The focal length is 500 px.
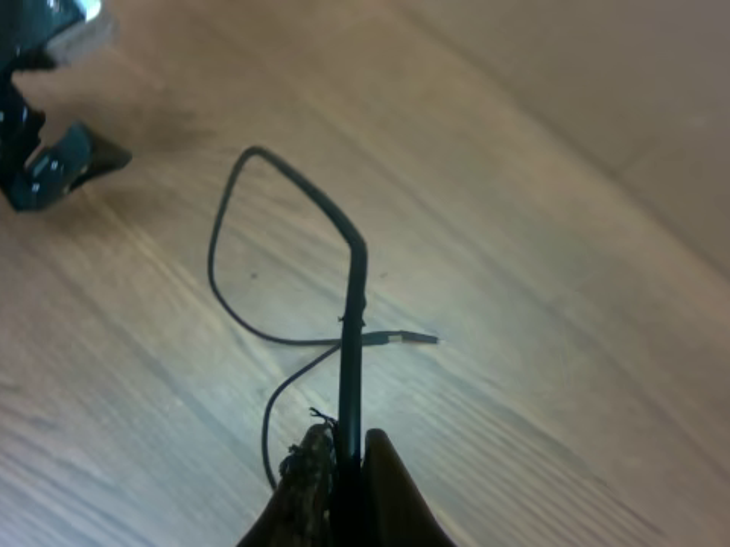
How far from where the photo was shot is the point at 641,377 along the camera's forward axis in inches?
19.00

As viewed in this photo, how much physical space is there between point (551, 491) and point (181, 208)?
43.0cm

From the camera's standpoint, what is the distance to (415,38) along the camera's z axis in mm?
543

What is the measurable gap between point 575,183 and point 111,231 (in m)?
0.468

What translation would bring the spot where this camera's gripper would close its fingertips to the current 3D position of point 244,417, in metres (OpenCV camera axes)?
(-0.104, 0.091, 0.334)

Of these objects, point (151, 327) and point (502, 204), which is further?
point (502, 204)

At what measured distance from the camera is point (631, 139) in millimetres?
480

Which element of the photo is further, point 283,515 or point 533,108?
point 533,108

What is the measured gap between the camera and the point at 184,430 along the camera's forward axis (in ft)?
1.380

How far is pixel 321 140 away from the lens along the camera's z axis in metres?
0.499

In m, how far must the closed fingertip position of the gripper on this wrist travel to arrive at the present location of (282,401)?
0.358

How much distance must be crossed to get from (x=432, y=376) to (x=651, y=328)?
23.2 cm

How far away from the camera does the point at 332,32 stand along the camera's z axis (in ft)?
1.743

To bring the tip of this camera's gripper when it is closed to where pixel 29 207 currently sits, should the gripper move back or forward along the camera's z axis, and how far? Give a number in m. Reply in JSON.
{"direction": "forward", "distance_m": 0.215}

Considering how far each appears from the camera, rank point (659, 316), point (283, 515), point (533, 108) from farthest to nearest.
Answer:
point (533, 108)
point (659, 316)
point (283, 515)

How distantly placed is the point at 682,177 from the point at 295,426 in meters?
0.432

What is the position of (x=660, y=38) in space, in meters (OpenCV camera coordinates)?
(0.236, -0.188, 0.392)

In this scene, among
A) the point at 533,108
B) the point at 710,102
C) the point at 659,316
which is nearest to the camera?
the point at 710,102

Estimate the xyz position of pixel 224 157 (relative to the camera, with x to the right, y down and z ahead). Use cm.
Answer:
(-13.8, -11.4, 48.2)

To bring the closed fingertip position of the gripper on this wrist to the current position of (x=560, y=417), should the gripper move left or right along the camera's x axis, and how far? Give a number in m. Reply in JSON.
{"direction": "right", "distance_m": 0.185}

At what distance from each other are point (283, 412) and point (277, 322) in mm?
80

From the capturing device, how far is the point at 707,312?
508mm

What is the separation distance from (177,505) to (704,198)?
555mm

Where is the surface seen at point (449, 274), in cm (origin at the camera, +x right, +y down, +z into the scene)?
(8.2, 0.1, 48.3)

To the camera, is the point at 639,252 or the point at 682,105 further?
the point at 639,252

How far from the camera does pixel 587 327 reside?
0.488 metres

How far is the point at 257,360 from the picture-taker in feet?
1.448
